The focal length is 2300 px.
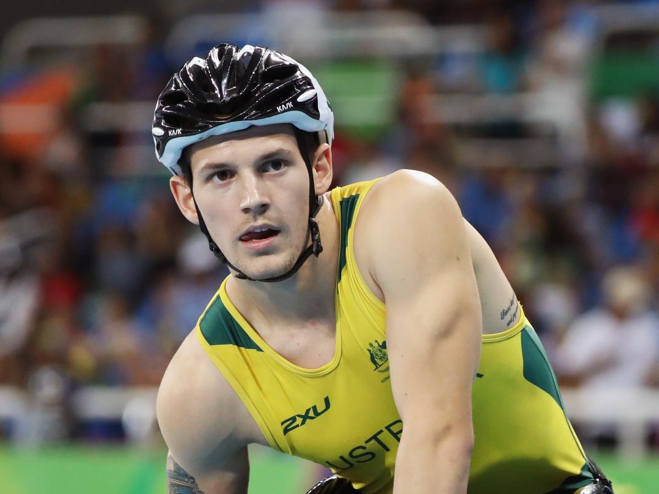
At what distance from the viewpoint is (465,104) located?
69.5 ft

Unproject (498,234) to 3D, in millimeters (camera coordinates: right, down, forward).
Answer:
(1340, -100, 18190)

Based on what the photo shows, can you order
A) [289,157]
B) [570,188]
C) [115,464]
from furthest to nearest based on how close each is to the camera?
[570,188] > [115,464] > [289,157]

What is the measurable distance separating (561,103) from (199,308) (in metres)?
4.55

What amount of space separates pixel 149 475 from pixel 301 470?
0.98 metres

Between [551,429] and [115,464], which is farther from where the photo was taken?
[115,464]

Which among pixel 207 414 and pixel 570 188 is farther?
pixel 570 188

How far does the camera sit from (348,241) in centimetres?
680

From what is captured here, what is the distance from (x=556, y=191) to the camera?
1950 cm

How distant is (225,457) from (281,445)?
0.29 meters

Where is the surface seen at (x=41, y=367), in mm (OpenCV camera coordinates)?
(-2178, 912, 17339)

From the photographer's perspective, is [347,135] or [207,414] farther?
[347,135]

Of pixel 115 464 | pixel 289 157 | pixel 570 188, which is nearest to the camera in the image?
pixel 289 157

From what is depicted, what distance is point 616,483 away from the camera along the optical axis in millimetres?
12112

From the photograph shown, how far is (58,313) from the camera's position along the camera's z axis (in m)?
18.9

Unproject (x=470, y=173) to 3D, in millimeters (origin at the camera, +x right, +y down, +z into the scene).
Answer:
(1195, -624, 19409)

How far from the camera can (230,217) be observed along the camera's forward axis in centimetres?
652

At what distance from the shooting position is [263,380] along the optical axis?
7.01m

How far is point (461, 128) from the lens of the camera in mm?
21221

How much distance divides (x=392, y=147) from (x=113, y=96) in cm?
475

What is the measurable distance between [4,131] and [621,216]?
764 centimetres

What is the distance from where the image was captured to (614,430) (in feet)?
49.8

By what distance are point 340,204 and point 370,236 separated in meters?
0.52
